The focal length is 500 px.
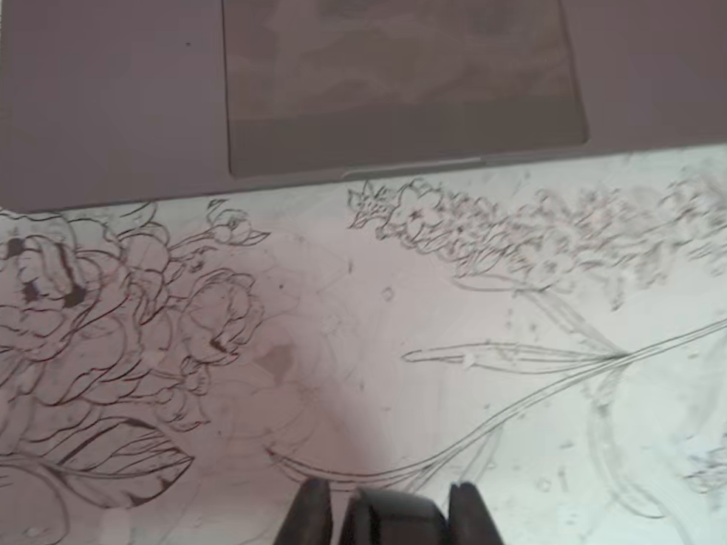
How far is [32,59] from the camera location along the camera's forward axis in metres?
0.191

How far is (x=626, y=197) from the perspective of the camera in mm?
191

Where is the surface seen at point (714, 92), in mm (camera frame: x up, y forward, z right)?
(68, 187, 142)

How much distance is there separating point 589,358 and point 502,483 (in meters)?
0.053

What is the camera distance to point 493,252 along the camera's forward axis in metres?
0.188

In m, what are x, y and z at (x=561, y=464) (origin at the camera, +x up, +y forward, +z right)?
(-0.063, 0.178, 0.071)

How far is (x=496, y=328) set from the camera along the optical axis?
0.185 m

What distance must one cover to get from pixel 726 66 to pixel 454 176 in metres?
0.121

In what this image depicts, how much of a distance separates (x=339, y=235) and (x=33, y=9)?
144 millimetres

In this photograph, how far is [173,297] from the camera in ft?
0.615

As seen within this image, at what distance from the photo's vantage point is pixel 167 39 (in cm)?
19.2

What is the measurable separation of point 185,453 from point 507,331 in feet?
0.394

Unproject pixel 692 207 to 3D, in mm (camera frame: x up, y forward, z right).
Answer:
(25, 190, 132)

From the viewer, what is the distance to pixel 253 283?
188 millimetres

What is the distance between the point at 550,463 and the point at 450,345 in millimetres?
52

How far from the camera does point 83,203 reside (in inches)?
7.28

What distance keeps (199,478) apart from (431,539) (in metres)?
0.123

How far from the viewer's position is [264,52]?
0.191m
